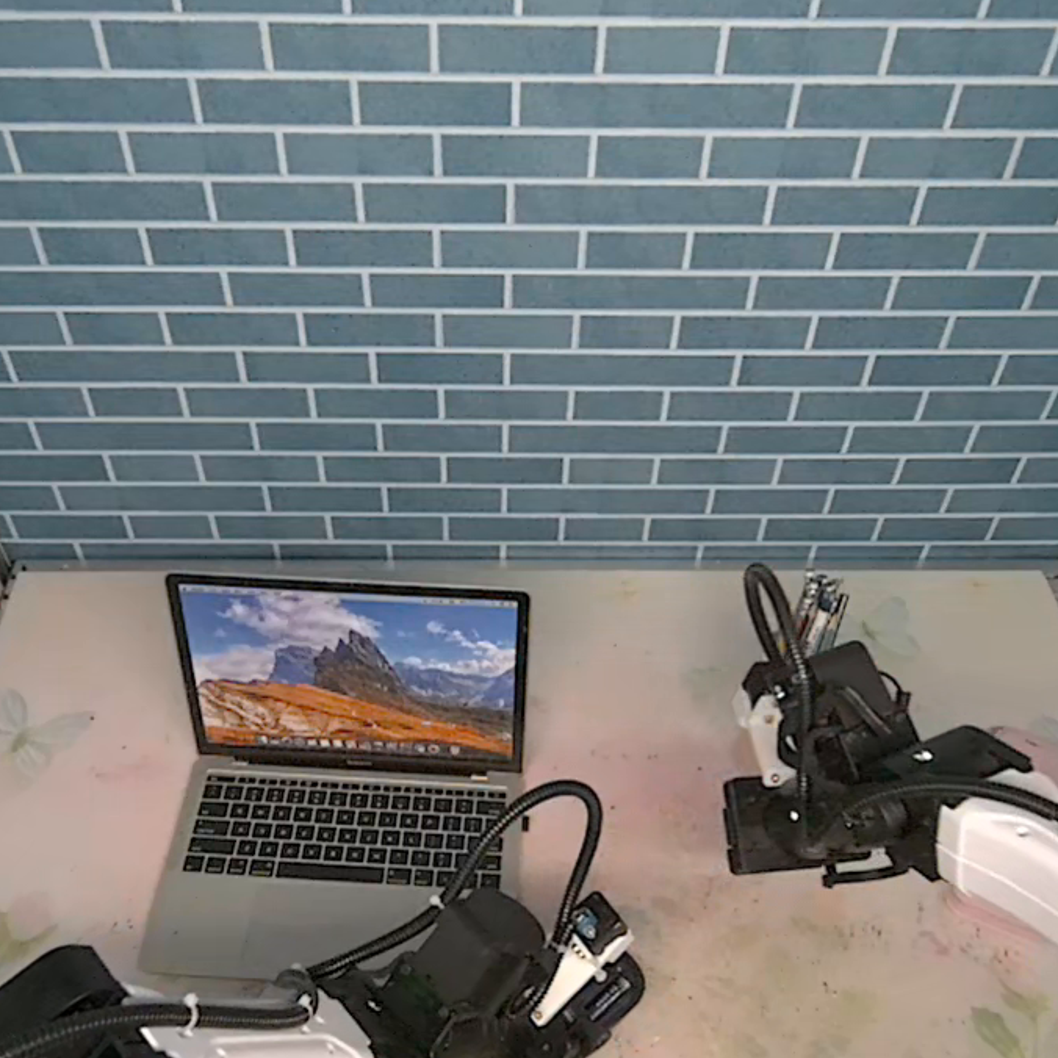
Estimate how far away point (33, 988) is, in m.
0.49
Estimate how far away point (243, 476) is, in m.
1.18
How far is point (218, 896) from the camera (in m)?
0.99
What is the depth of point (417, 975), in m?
0.71
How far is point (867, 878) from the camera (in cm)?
69.8
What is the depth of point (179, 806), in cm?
104.2
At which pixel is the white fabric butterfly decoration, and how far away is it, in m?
(5, 709), 1.115 m
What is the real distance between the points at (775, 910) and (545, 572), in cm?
44.8
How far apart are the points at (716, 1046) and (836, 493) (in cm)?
59.5
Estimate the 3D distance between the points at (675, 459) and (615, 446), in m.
0.06
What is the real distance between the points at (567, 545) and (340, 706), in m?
0.37
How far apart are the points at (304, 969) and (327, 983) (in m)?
0.05
